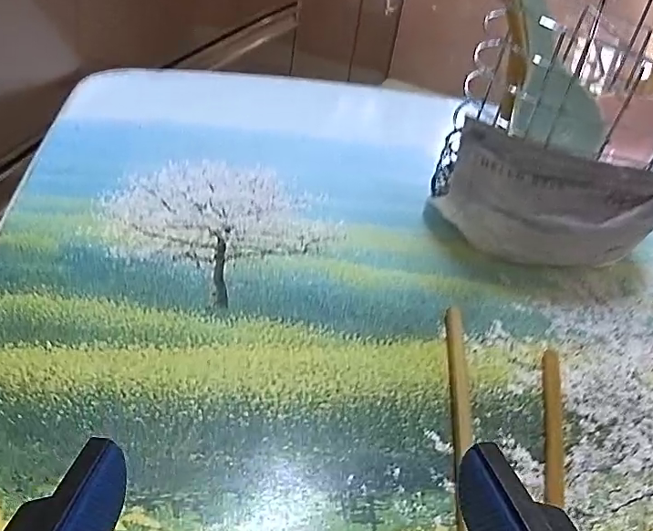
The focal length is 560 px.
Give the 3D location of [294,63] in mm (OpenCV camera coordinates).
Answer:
(-45, -303, 806)

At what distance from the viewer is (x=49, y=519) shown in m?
0.08

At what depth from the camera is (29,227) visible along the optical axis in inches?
10.82

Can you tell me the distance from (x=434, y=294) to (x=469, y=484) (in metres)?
0.18

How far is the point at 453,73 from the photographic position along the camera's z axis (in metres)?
1.29

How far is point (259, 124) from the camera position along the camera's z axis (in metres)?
0.38

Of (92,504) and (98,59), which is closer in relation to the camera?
(92,504)

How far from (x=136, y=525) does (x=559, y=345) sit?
0.717 feet

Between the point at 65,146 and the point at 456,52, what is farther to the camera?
the point at 456,52

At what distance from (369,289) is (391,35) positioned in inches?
43.99

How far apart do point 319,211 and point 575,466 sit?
19.3 centimetres

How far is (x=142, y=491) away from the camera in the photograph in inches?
7.33

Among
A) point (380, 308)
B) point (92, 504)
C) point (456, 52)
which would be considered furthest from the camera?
point (456, 52)

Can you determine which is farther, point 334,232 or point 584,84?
point 334,232

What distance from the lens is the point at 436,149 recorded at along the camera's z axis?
39.5 cm

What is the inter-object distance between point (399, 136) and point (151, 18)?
0.26 m

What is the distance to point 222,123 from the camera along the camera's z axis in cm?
37.5

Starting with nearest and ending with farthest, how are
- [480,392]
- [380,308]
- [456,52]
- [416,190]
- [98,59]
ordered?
[480,392] → [380,308] → [416,190] → [98,59] → [456,52]

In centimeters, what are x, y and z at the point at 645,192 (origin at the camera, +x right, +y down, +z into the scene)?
(17.9, -4.2, 27.8)

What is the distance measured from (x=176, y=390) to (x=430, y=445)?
10.7 centimetres

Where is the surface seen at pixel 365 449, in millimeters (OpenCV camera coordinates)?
(16, 73, 216)

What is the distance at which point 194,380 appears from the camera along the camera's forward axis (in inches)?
8.89

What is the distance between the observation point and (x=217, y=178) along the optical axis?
329 mm
